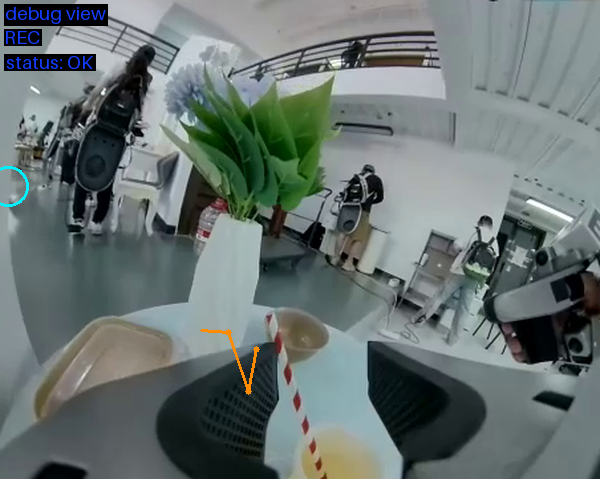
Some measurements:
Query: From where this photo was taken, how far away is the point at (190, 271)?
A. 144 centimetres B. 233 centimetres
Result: A. 144 centimetres
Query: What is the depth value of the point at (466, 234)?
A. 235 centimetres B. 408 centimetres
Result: A. 235 centimetres
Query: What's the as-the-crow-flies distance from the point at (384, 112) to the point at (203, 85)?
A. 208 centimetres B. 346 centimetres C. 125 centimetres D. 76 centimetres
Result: B. 346 centimetres
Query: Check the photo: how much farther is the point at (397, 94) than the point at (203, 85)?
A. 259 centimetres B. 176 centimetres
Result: B. 176 centimetres
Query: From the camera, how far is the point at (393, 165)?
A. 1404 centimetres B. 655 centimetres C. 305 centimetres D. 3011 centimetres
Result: C. 305 centimetres
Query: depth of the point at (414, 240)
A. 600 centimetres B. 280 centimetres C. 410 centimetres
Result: B. 280 centimetres
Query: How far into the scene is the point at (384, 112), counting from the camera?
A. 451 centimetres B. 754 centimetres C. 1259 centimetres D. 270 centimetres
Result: D. 270 centimetres
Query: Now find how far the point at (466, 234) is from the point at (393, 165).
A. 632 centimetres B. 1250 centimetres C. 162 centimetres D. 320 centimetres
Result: C. 162 centimetres
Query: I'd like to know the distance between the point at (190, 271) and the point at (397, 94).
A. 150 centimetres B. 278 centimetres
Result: B. 278 centimetres
